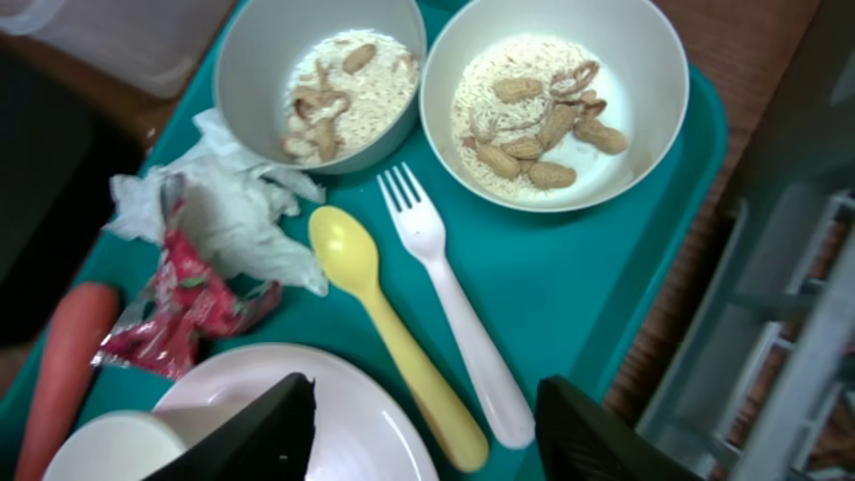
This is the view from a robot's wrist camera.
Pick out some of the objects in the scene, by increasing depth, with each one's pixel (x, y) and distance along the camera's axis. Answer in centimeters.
- white bowl: [115, 445], 16.9 cm
- red candy wrapper: [185, 301], 20.5 cm
- white bowl: [641, 55], 21.7 cm
- peanut: [544, 175], 22.4 cm
- peanut: [591, 130], 22.6 cm
- peanut: [560, 119], 22.6 cm
- peanut: [527, 148], 22.6 cm
- peanut: [502, 165], 22.7 cm
- teal tray: [565, 294], 22.7 cm
- peanut: [521, 88], 22.9 cm
- crumpled white tissue: [235, 198], 24.2 cm
- yellow spoon: [344, 247], 24.3 cm
- peanut: [326, 140], 24.9 cm
- white bowl: [262, 47], 25.8 cm
- peanut: [364, 54], 26.0 cm
- peanut: [295, 146], 26.1 cm
- clear plastic container: [152, 46], 26.9 cm

